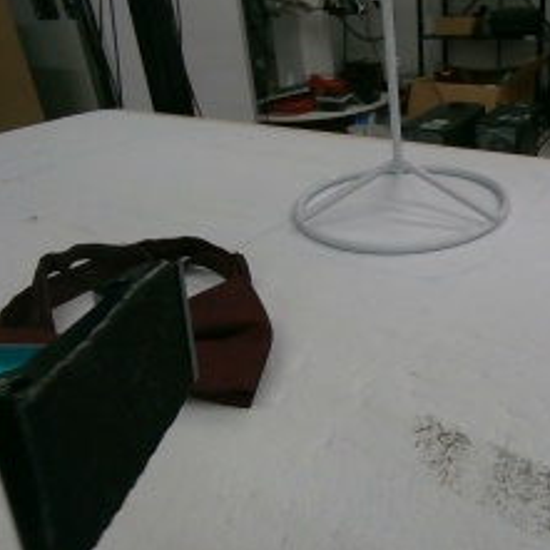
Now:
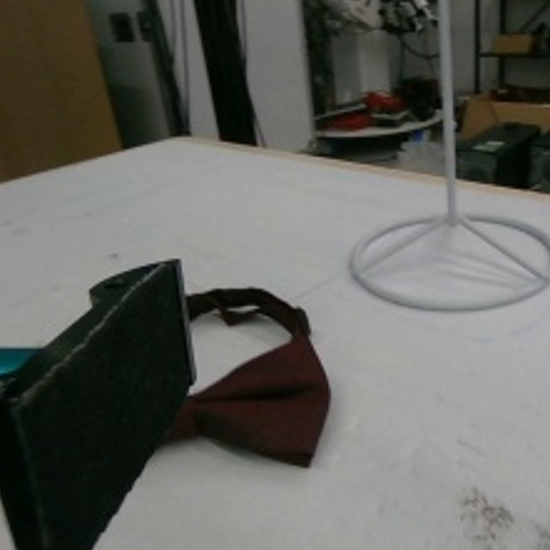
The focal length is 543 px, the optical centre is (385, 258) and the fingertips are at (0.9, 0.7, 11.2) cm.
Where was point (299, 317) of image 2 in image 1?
[237, 261]
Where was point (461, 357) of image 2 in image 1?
[411, 295]
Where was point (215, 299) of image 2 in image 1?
[147, 251]
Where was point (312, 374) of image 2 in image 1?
[251, 314]
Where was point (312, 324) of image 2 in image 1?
[252, 271]
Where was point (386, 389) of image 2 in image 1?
[333, 328]
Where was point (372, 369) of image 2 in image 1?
[317, 310]
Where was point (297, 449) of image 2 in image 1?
[237, 387]
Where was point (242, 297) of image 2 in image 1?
[176, 247]
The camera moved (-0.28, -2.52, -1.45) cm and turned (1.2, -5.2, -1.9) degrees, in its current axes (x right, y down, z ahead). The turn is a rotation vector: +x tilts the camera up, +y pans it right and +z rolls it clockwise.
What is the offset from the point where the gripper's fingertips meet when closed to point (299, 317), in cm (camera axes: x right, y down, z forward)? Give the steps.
Same point in image 1: (237, 261)
Lens distortion: small
Without the rotation = (237, 261) rotated by (-1.2, 5.2, 1.9) degrees = (289, 268)
Shift in y = 268 - 317 = -49 px
Pixels from centre = 268 - 258 = 10 px
Depth = (focal length * move down - pixels from centre * move ahead) / shift = (543 * (-2.52) - 10 * (-1.45)) / (-49) = (-1368.36 - (-14.5)) / (-49) = -1353.86 / (-49) = 27.6 cm
Right of the camera = (x - centre x) * depth / focal length = (299 - 385) * 27.6 / 543 = -4.4 cm
Down from the camera = (y - centre y) * depth / focal length = (317 - 258) * 27.6 / 543 = 3.0 cm
Offset = (right, down, depth) - fingertips = (-4.4, 3.0, 27.6) - (0.9, 0.7, 11.2) = (-5.3, 2.3, 16.4) cm
Would closing now pinch that exact spot? no
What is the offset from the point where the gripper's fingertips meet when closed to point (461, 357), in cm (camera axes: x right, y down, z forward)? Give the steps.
Same point in image 1: (411, 295)
Lens distortion: small
Without the rotation = (411, 295) rotated by (-1.2, 5.2, 1.9) degrees = (459, 308)
Shift in y = 308 - 357 = -49 px
Pixels from centre = 308 - 258 = 50 px
Depth = (focal length * move down - pixels from centre * move ahead) / shift = (543 * (-2.52) - 50 * (-1.45)) / (-49) = (-1368.36 - (-72.5)) / (-49) = -1295.86 / (-49) = 26.4 cm
Right of the camera = (x - centre x) * depth / focal length = (461 - 385) * 26.4 / 543 = 3.7 cm
Down from the camera = (y - centre y) * depth / focal length = (357 - 258) * 26.4 / 543 = 4.8 cm
Offset = (right, down, depth) - fingertips = (3.7, 4.8, 26.4) - (0.9, 0.7, 11.2) = (2.8, 4.1, 15.2) cm
Would closing now pinch that exact spot? no
